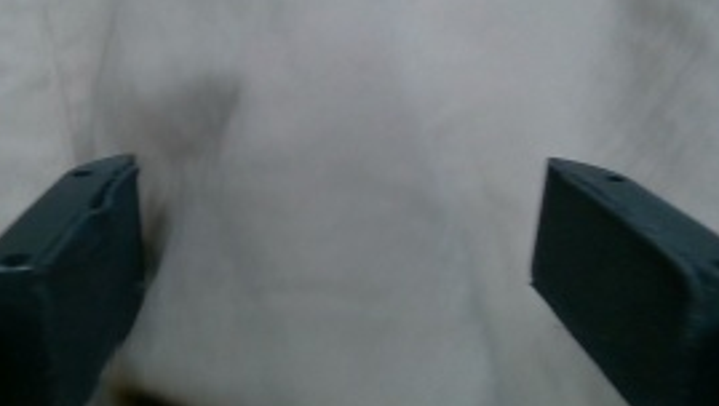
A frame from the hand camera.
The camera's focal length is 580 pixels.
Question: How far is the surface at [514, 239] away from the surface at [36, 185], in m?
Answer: 0.11 meters

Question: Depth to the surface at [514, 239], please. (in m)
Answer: 0.14 meters

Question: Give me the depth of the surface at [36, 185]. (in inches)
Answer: 5 inches

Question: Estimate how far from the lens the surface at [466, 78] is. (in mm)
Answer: 159 millimeters

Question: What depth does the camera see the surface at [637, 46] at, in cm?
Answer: 18 centimeters

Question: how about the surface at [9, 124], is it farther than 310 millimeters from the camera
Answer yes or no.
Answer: no

